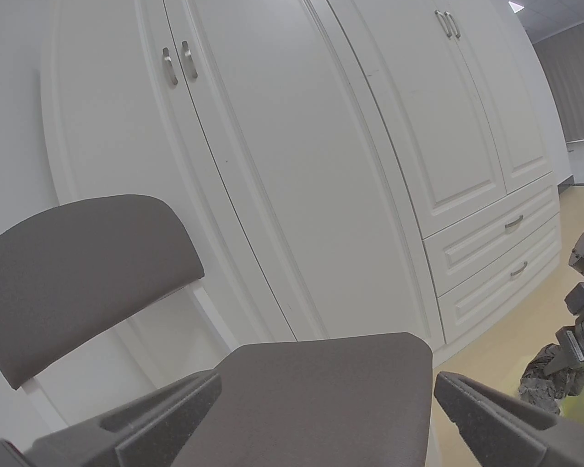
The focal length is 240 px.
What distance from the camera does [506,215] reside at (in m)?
0.591

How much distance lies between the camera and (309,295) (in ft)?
1.762

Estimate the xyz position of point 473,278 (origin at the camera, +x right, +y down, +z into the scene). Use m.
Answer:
(0.557, 0.131, 0.591)

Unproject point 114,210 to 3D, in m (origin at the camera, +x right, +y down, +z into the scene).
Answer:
(-0.309, -0.045, 0.370)

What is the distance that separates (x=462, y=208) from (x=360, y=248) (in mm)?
337

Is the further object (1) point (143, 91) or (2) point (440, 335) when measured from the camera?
(2) point (440, 335)

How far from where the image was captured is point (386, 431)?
0.152 meters

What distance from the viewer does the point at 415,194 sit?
550 mm

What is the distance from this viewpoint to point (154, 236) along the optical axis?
40.5 cm

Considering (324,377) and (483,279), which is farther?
(483,279)

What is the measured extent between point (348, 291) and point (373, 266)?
0.282ft

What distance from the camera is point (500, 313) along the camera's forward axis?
0.629 meters

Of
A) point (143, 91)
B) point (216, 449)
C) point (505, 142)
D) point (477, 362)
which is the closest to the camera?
point (216, 449)

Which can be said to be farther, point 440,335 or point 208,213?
point 440,335

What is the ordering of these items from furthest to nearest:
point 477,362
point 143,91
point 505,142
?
point 505,142, point 477,362, point 143,91

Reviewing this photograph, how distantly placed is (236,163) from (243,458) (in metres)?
0.496

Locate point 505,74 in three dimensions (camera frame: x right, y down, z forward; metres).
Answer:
(0.742, -0.614, 0.565)

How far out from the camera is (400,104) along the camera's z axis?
20.86 inches

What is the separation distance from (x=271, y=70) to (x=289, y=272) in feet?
1.513

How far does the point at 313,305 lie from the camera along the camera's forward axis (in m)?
0.540

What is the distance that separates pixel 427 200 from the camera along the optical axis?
0.556 metres

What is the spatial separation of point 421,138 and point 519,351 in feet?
2.371

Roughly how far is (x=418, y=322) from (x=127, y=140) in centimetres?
85.9
